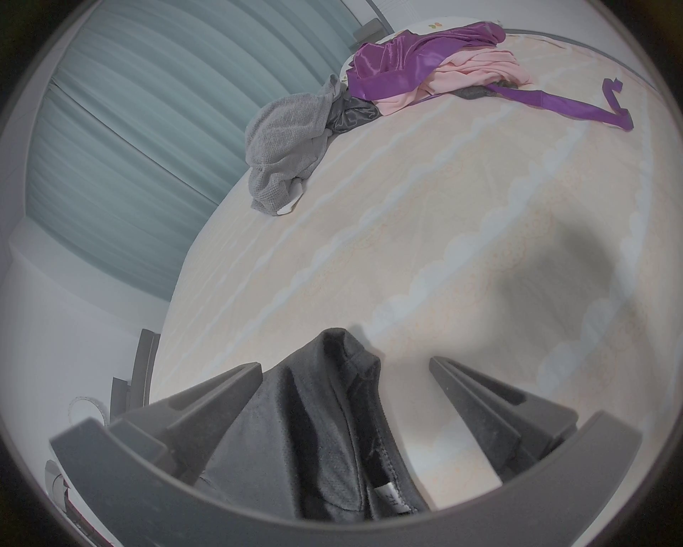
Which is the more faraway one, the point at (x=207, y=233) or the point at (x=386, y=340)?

the point at (x=207, y=233)

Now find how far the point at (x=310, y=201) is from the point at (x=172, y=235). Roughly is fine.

1903 millimetres

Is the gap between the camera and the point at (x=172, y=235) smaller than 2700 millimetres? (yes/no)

yes

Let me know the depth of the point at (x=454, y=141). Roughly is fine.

128 millimetres

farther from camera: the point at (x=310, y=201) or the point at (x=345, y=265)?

the point at (x=310, y=201)

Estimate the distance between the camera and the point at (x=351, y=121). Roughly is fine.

259 millimetres

